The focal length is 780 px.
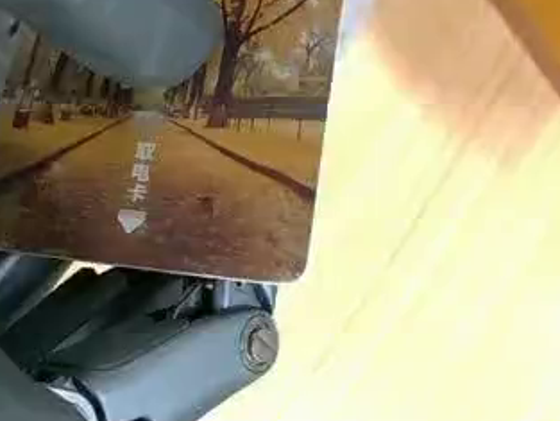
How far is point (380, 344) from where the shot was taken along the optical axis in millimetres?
288

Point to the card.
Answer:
[228,163]

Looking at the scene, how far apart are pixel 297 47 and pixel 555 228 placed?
0.242 m

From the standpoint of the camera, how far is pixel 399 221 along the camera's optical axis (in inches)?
10.97

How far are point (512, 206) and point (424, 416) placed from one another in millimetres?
90

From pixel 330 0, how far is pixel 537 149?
214 mm

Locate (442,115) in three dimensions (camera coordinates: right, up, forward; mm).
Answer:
(57, 34, 282)

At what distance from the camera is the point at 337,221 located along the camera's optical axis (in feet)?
0.849

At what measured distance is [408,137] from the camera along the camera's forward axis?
27.3 cm

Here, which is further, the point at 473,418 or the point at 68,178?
the point at 473,418

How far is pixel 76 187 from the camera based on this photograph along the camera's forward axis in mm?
126

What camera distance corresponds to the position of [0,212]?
128 millimetres

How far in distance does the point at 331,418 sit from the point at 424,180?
91 mm

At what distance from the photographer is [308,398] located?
0.896 feet

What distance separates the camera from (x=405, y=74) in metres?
0.266

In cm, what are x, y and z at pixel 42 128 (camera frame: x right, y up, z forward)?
(-4.1, 1.4, 12.9)
